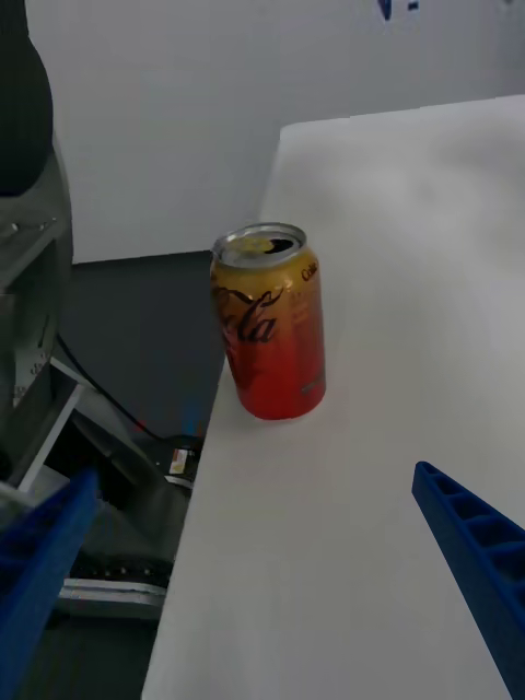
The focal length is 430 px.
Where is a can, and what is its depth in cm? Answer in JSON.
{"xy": [267, 295], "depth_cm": 24.4}
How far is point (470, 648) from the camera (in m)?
0.200
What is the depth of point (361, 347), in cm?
37.0
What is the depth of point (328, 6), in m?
1.370
